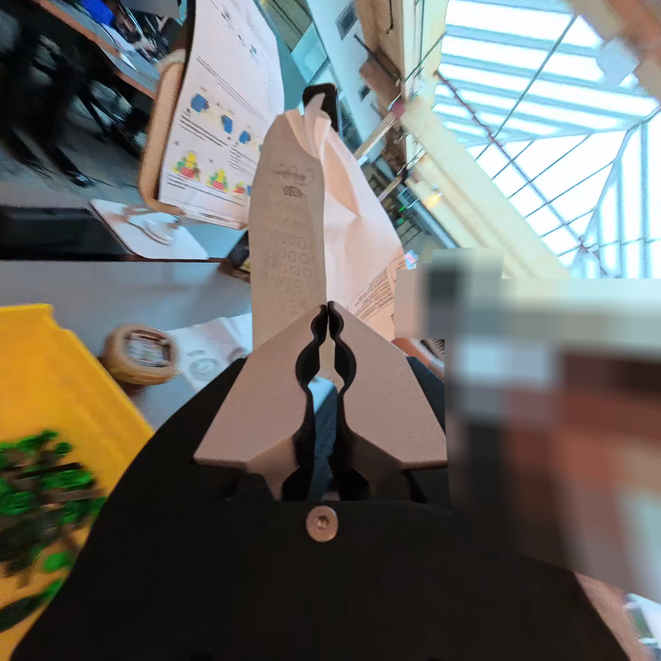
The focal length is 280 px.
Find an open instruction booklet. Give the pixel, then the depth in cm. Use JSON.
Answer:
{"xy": [214, 347], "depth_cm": 57.5}

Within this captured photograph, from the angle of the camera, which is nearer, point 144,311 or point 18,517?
point 18,517

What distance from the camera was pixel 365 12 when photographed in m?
4.966

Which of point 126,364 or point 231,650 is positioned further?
point 126,364

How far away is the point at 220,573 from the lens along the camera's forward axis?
0.045 metres

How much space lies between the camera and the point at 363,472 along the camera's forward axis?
2.94 inches

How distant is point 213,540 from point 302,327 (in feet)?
0.245

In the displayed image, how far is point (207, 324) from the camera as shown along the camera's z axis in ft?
1.974

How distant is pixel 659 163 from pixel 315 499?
7618mm

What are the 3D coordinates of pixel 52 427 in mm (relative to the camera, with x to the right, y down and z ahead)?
(-307, 108, 307)

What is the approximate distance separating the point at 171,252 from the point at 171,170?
0.732 ft

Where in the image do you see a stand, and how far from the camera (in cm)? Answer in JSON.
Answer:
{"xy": [155, 158], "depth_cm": 46.4}

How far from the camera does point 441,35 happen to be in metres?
4.965

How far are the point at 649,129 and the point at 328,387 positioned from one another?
24.079ft

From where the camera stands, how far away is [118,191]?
188.3cm

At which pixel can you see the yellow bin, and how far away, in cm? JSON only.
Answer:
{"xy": [39, 375], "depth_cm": 30.1}

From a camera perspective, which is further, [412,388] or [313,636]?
[412,388]

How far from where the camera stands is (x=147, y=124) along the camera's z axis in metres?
2.246

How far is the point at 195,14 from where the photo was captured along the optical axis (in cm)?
41.0

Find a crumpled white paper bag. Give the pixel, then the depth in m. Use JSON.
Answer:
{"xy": [286, 232], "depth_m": 0.150}

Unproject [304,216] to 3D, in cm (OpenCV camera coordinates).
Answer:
(-1.3, -5.9, 14.3)
